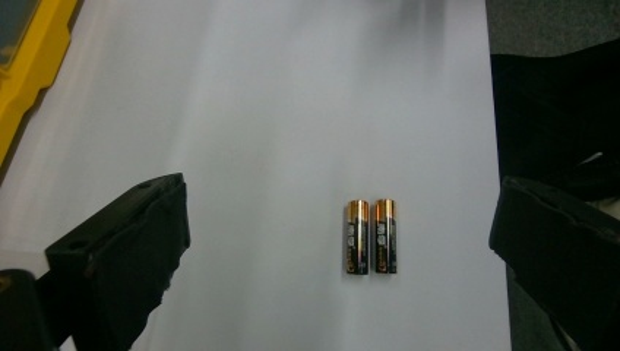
**Question:** Under 0.4 meters from the camera, pixel x=263, y=253? Return a boolean.
**Answer:** true

**Question:** So how far away from us is pixel x=575, y=120 in this picture, in meters?
**Answer:** approx. 0.247 meters

**Question:** what depth is pixel x=353, y=302 at
Give it in meters.
**Answer:** approx. 0.209 meters

**Question:** Is pixel x=282, y=48 at a shallower depth than pixel x=320, y=275? Return a boolean.
**Answer:** false

**Question:** Say the depth of pixel x=554, y=201. Give it in meters.
**Answer:** approx. 0.074 meters

**Question:** Looking at this photo, what's the depth of pixel x=572, y=129, in meters?
**Answer:** approx. 0.245 meters

**Question:** Quick check: how far is pixel x=572, y=129 from pixel x=263, y=253, in meters?
**Answer:** approx. 0.254 meters

